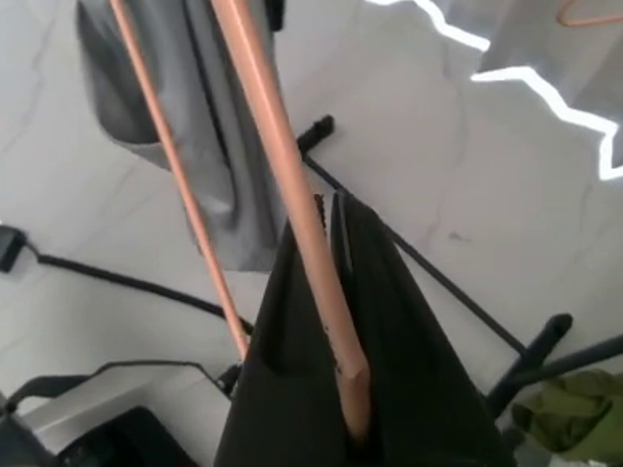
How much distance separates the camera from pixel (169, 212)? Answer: Roughly 122.7 cm from the viewpoint.
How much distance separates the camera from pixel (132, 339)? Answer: Roughly 109.6 cm from the viewpoint.
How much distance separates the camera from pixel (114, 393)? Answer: Roughly 80.1 cm from the viewpoint.
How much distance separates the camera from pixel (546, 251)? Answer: Roughly 121.6 cm from the viewpoint.
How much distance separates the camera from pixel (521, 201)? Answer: Roughly 126.6 cm from the viewpoint.
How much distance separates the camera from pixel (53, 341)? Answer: Roughly 108.1 cm from the viewpoint.
